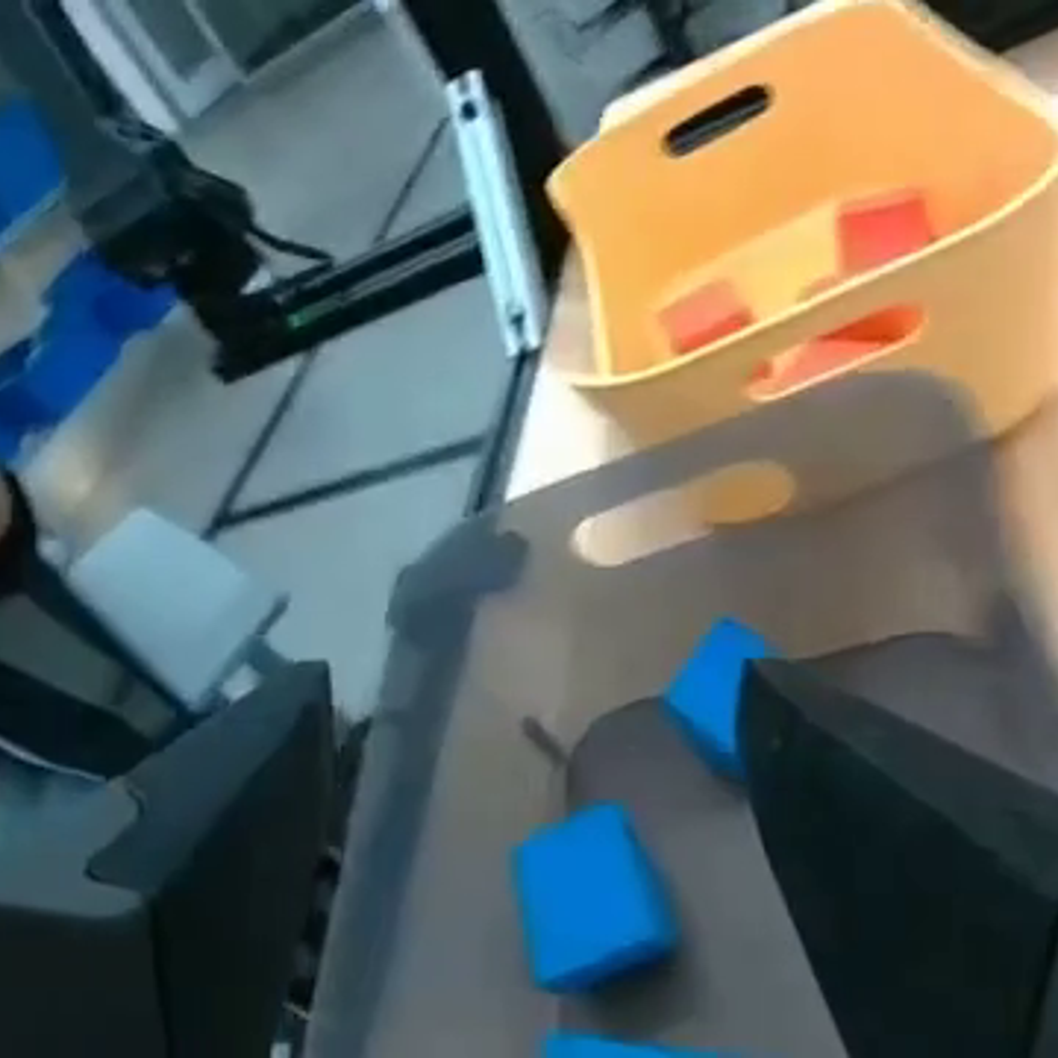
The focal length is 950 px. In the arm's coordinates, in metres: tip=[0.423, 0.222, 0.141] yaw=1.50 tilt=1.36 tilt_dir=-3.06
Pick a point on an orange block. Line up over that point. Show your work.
Orange block: at (706, 312)
Spot straight below the gripper: below the image
Error right in the image ≈ 0.039 m
Error up in the image ≈ 0.255 m
Image right, in the arm's axes = (cos(yaw), sin(yaw)) = (cos(1.50), sin(1.50)) = (0.071, 0.997)
Image up, in the arm's axes = (-sin(yaw), cos(yaw)) = (-0.997, 0.071)
Move = error right × image right + error up × image up = 0.039 × (0.071, 0.997) + 0.255 × (-0.997, 0.071) = (-0.251, 0.057) m
Goal = tip + move = (0.423, 0.222) + (-0.251, 0.057) = (0.172, 0.279) m
Length of the move = √((-0.251)² + 0.057²) = 0.257 m
Lined up to begin with (within 0.02 m)? 0.257 ≥ 0.02, so no
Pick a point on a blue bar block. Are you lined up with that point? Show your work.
Blue bar block: at (589, 891)
Spot straight below the gripper: below the image
Error right in the image ≈ -0.047 m
Error up in the image ≈ 0.054 m
Image right, in the arm's axes = (cos(yaw), sin(yaw)) = (cos(1.50), sin(1.50)) = (0.071, 0.997)
Image up, in the arm's axes = (-sin(yaw), cos(yaw)) = (-0.997, 0.071)
Move = error right × image right + error up × image up = -0.047 × (0.071, 0.997) + 0.054 × (-0.997, 0.071) = (-0.057, -0.043) m
Goal = tip + move = (0.423, 0.222) + (-0.057, -0.043) = (0.366, 0.179) m
Length of the move = √((-0.057)² + (-0.043)²) = 0.071 m
Lined up (within 0.02 m)? 0.071 ≥ 0.02, so no
